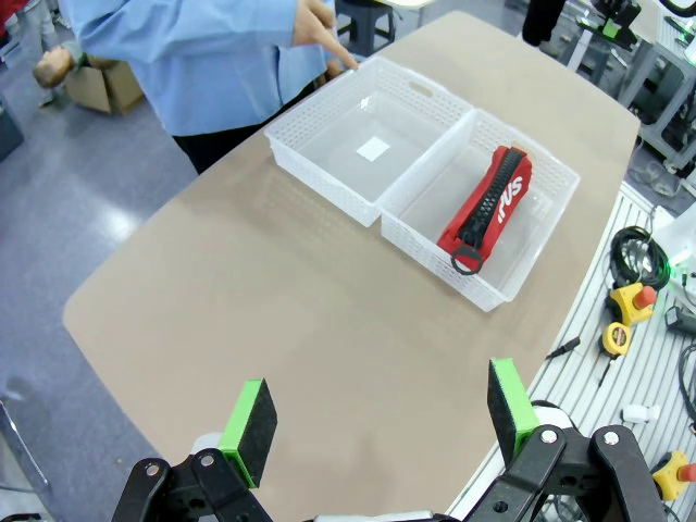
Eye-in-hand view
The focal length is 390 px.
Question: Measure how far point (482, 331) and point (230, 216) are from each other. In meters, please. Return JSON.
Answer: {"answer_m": 0.408}

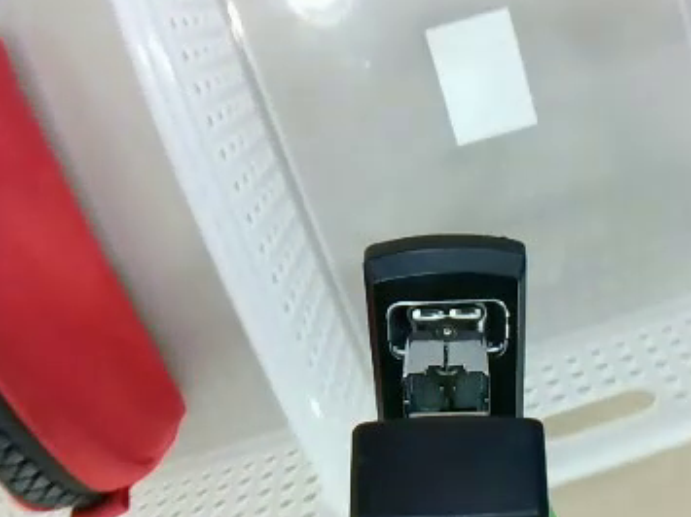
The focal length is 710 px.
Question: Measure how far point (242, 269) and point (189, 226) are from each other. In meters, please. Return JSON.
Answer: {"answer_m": 0.084}

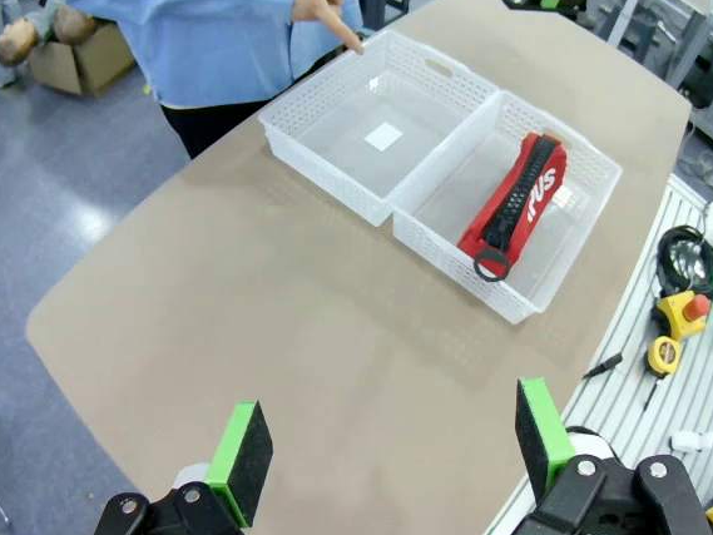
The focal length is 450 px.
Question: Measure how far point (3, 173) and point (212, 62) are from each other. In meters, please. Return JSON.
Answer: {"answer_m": 1.906}

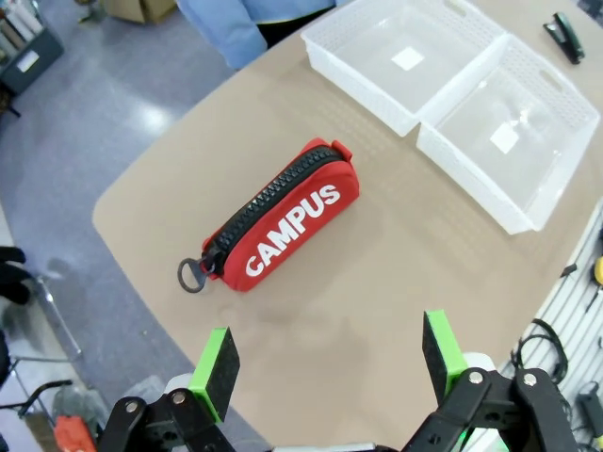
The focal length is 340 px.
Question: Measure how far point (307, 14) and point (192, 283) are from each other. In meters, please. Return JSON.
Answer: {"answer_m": 0.624}

